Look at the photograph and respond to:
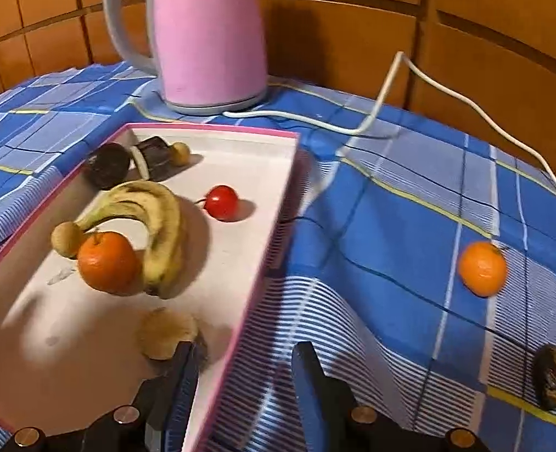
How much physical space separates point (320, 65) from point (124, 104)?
30.7cm

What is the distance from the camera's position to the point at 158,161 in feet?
0.93

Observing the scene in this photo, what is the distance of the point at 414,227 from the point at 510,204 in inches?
5.99

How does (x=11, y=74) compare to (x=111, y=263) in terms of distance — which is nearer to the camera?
(x=111, y=263)

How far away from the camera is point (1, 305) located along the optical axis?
17.9 centimetres

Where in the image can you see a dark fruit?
[555, 377]

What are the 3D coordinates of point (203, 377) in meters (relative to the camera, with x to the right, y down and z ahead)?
(-0.038, 0.080, 0.163)

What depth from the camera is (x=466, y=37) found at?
36.0 cm

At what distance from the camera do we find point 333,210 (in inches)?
10.68

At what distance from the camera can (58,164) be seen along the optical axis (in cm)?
28.3

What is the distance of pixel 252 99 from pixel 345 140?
13.3cm

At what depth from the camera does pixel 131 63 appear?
14.64 inches

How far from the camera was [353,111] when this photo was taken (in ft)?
1.40

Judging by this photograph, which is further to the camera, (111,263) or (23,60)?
(23,60)

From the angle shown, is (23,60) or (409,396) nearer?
(409,396)

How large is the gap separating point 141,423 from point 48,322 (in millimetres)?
162

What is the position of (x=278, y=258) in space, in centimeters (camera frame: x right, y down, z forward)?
(0.0, 2.1, 22.0)

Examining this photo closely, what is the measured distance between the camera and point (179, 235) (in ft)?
0.68

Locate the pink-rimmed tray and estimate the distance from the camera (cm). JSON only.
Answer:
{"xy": [231, 261], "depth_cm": 22.5}
